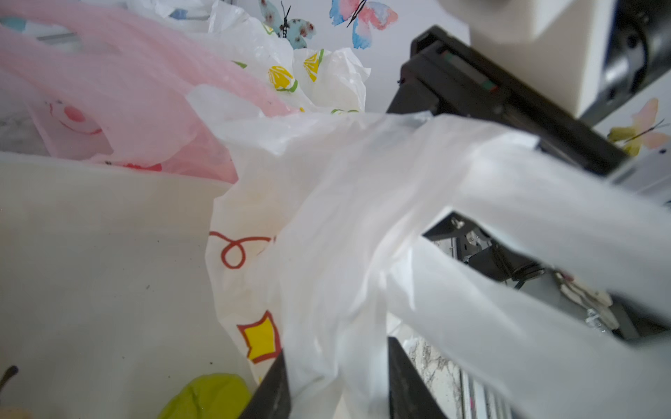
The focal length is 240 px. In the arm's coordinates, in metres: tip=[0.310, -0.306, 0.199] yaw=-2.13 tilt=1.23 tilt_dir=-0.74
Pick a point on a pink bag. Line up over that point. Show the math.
Pink bag: at (117, 115)
Spot straight below the gripper: (251, 395)
Gap right in the picture ≈ -0.147 m
Gap up in the picture ≈ 0.130 m
Picture right, in the arm's axes = (cos(yaw), sin(yaw)) = (cos(-2.13), sin(-2.13)) = (-0.531, -0.848)
Picture up, in the arm's axes = (-sin(yaw), cos(yaw)) = (0.848, -0.531)
Move = gap right × picture right + gap up × picture up = -0.147 × (-0.531, -0.848) + 0.130 × (0.848, -0.531) = (0.188, 0.056) m
Target = tip + move = (0.310, -0.306) + (0.188, 0.056) = (0.498, -0.250) m
Length of the move = √(0.188² + 0.056²) = 0.196 m
Already lined up (within 0.02 m)? 0.196 ≥ 0.02, so no
